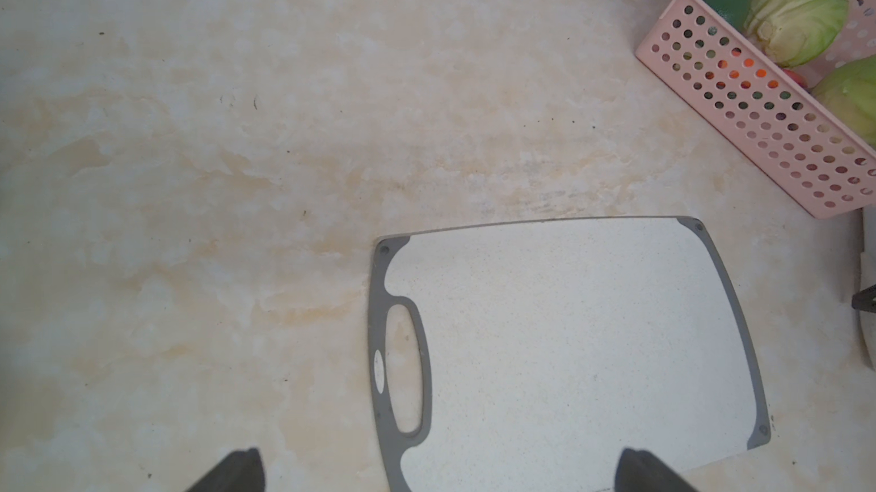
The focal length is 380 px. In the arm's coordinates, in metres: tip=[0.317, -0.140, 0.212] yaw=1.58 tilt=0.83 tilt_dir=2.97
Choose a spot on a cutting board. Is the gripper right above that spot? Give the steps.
Cutting board: at (583, 340)
Going straight down, the gripper lands at: (369, 406)
Gap right in the picture ≈ 0.174 m
Gap up in the picture ≈ 0.045 m
Picture right, in the arm's axes = (cos(yaw), sin(yaw)) = (cos(1.58), sin(1.58)) = (-0.009, 1.000)
Picture up, in the arm's axes = (-sin(yaw), cos(yaw)) = (-1.000, -0.009)
Move = gap right × picture right + gap up × picture up = 0.174 × (-0.009, 1.000) + 0.045 × (-1.000, -0.009) = (-0.047, 0.174) m
Target = tip + move = (0.317, -0.140) + (-0.047, 0.174) = (0.270, 0.034) m
Length of the move = √((-0.047)² + 0.174²) = 0.180 m
Lined up (within 0.02 m)? 0.180 ≥ 0.02, so no
